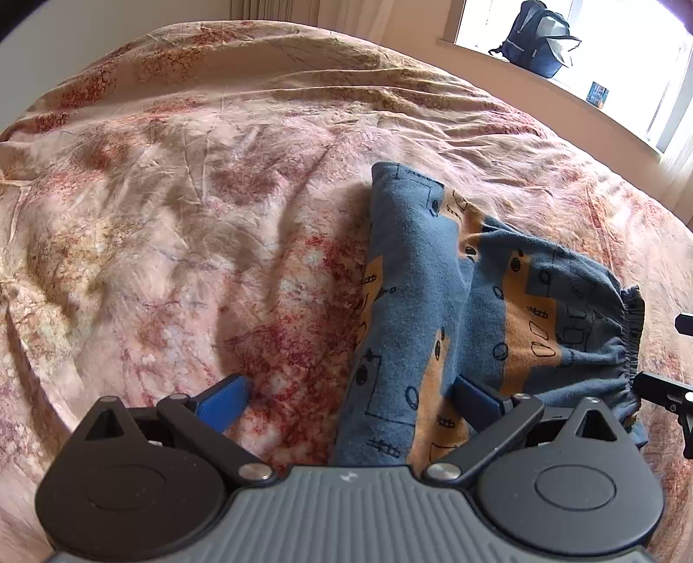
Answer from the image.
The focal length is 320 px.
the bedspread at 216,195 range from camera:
22.1 cm.
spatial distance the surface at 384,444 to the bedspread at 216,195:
20.7 cm.
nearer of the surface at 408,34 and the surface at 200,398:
The surface at 200,398.
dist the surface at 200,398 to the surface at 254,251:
10.9 cm.
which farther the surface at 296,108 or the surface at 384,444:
The surface at 296,108.
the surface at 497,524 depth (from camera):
4.2 cm.
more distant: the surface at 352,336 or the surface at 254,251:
The surface at 254,251.
